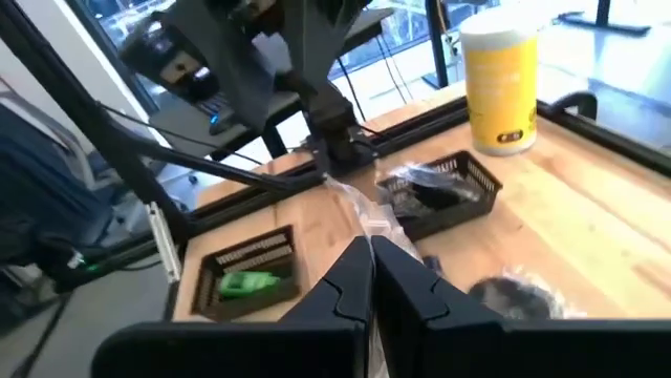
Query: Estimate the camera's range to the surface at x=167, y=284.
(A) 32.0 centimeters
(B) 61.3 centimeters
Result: B
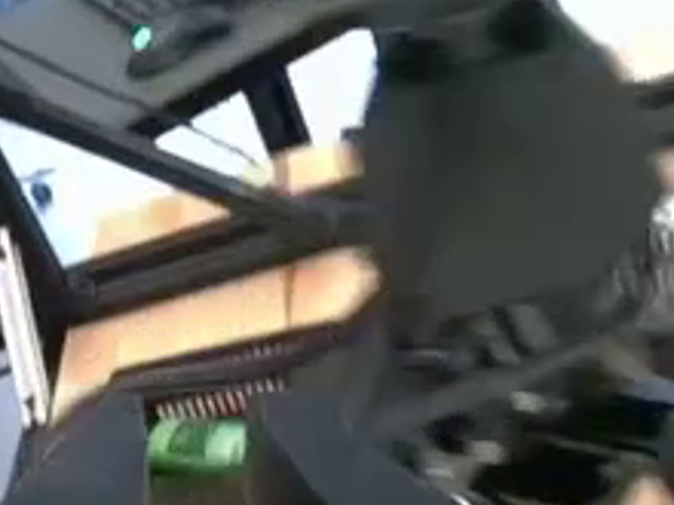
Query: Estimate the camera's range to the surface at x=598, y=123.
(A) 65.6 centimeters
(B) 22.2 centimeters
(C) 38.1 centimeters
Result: B
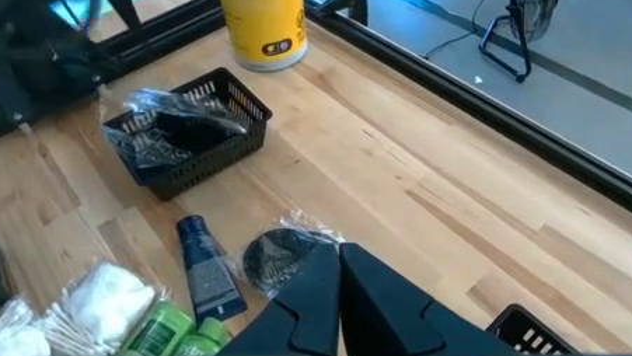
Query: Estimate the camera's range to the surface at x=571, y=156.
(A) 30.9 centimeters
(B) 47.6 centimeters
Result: B
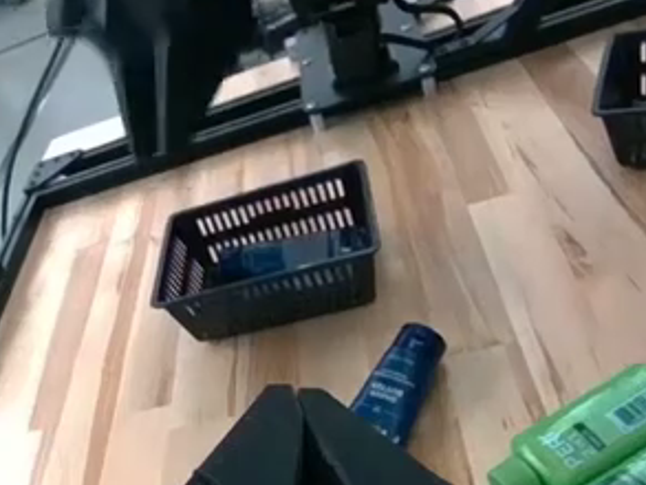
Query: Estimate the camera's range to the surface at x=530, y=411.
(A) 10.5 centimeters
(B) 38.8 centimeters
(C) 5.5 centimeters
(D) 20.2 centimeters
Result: B
